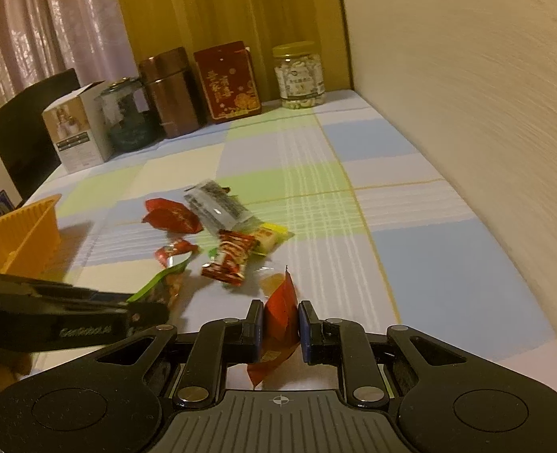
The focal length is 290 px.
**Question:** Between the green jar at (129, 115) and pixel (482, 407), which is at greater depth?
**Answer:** The green jar at (129, 115), it's more distant.

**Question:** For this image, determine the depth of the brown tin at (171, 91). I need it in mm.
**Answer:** Somewhere near 561 millimetres.

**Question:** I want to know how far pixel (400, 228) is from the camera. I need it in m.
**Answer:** I'd say 0.269 metres.

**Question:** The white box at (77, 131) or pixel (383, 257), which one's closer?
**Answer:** It looks like pixel (383, 257) is nearer.

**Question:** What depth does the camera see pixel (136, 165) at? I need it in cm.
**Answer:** Its depth is about 54.4 centimetres.

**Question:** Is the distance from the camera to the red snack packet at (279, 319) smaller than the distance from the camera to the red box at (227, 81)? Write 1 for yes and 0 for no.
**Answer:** 1

